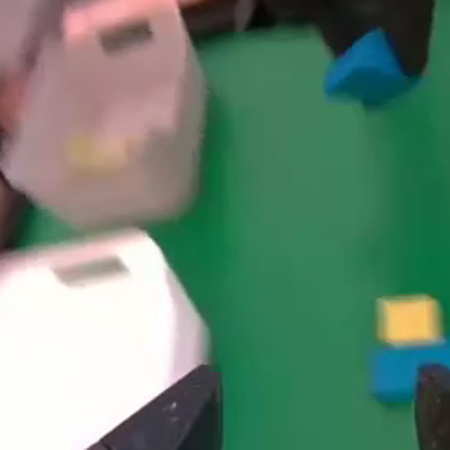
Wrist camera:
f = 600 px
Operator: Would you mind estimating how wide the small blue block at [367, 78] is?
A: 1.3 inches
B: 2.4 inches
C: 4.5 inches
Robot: A: 1.3 inches
